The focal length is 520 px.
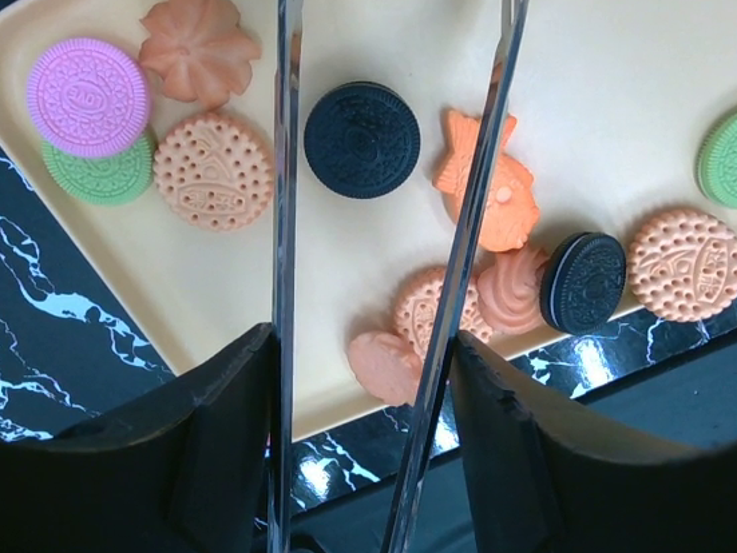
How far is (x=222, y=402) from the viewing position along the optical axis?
0.300ft

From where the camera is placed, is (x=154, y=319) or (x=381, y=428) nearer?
(x=154, y=319)

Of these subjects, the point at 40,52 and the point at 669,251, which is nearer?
the point at 40,52

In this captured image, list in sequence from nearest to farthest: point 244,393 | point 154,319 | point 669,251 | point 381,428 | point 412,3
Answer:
point 244,393
point 412,3
point 669,251
point 154,319
point 381,428

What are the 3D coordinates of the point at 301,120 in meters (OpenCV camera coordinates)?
(-0.027, -0.064, 0.213)

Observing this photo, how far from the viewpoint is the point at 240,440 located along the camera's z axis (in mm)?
103

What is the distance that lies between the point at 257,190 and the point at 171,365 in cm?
9.8

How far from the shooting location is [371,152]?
20.7cm

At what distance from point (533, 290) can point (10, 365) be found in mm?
261

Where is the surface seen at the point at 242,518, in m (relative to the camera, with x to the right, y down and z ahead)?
(-0.026, 0.050, 0.107)

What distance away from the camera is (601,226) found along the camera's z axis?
234 millimetres

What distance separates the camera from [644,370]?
0.272 m

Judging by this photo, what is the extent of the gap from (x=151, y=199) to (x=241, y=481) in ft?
0.521

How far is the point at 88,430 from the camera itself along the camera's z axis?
7.4 centimetres

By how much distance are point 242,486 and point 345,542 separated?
0.250m

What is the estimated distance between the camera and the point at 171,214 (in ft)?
0.751

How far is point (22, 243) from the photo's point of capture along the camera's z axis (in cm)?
23.8

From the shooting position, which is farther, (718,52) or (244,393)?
(718,52)

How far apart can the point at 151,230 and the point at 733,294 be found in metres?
0.255

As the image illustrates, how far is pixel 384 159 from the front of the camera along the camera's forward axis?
0.682 feet

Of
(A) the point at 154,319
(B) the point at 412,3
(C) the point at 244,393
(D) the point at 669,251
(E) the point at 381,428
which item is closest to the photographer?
(C) the point at 244,393

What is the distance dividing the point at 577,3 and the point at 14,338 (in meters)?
0.297

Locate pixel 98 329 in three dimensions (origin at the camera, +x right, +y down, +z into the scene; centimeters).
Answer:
(-13.4, 2.6, 25.8)
